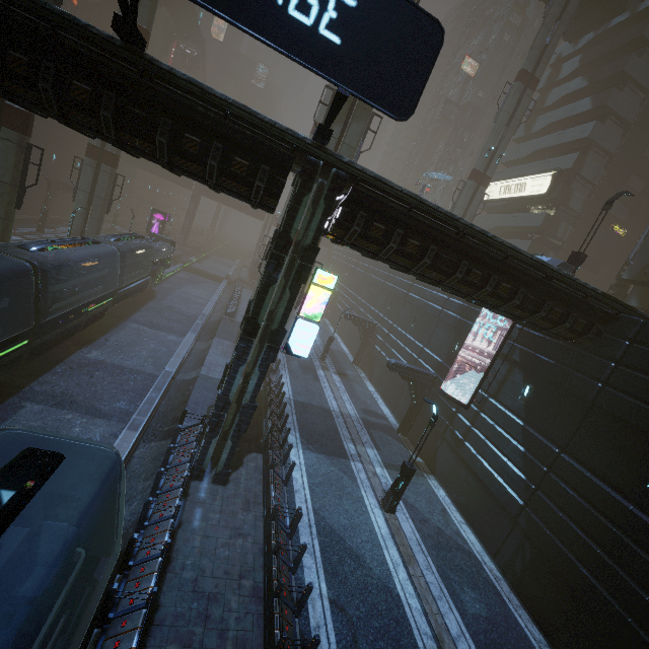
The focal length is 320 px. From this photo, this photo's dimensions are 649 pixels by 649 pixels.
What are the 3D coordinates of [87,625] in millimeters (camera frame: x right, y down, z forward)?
(-5584, 7090, 7652)

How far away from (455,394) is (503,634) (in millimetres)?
10836

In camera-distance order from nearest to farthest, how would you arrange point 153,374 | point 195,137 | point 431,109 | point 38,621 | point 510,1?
point 38,621 → point 195,137 → point 153,374 → point 510,1 → point 431,109

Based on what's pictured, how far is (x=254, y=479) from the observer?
1349 cm

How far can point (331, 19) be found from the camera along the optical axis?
6488 mm

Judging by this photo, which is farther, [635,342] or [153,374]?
[153,374]

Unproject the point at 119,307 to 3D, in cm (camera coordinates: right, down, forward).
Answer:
(-1695, -138, 2678)

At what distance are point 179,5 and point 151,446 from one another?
75922 millimetres

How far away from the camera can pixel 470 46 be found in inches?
2464

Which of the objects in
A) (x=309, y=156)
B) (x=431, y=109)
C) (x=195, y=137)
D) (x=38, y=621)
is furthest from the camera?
(x=431, y=109)

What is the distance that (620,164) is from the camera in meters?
32.6

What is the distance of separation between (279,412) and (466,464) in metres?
10.8

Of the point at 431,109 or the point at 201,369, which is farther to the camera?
the point at 431,109

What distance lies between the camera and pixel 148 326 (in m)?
25.8

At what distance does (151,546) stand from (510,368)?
17100 millimetres

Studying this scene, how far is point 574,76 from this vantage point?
3634 cm

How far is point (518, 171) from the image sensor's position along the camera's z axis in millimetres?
38594

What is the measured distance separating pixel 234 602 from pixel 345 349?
3027 cm

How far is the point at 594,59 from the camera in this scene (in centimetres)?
3369

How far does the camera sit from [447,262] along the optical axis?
11.1m

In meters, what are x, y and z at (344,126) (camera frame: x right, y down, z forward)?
(1.13, -11.37, 18.61)

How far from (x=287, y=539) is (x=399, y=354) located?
19.0m

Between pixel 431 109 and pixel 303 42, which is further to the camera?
pixel 431 109
